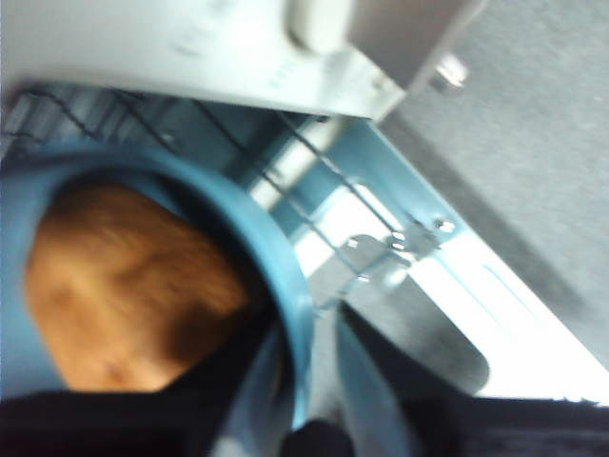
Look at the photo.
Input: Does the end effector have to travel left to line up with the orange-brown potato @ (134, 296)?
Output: yes
